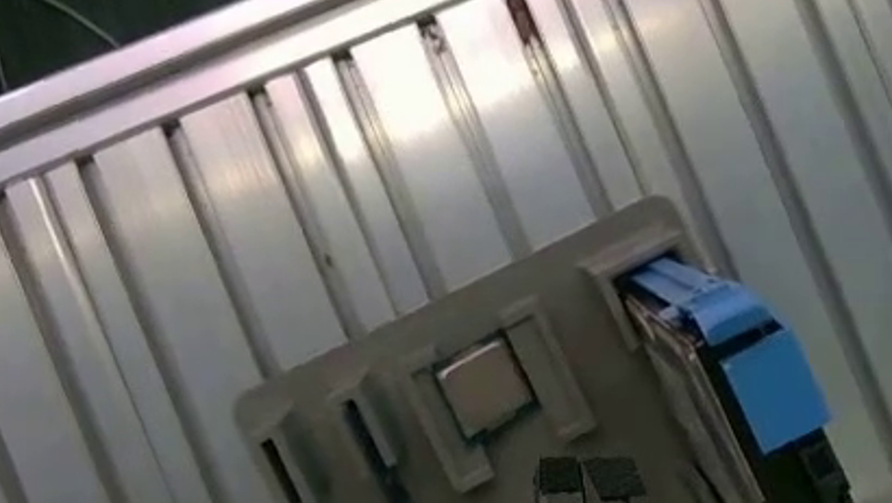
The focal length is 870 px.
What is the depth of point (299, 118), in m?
0.38
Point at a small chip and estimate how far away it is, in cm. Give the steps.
Location: (484, 386)
Edge pixels: (466, 350), (502, 422)
Span in the image = √((502 - 466)² + (422 - 350)²) = 80 px
True span ≈ 3.3 cm
Depth = focal length × true span / span in the image = 870 × 3.3 / 80 = 35.9 cm
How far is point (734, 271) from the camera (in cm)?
38.1
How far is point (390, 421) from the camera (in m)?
0.36
